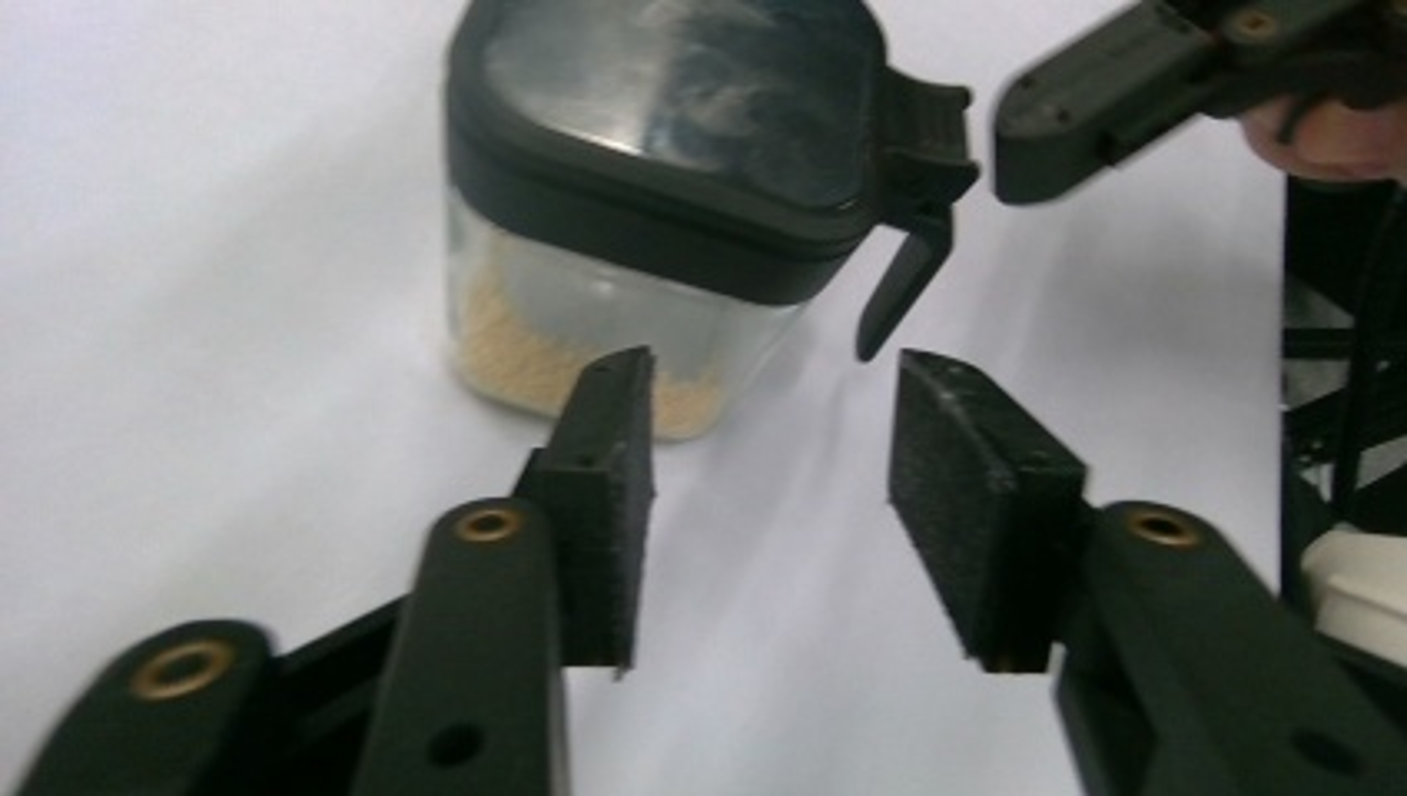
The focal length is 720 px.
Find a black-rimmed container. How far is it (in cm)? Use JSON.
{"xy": [691, 140], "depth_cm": 11.3}
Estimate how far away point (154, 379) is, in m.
0.16
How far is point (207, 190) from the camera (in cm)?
18.1
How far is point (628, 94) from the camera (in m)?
0.11
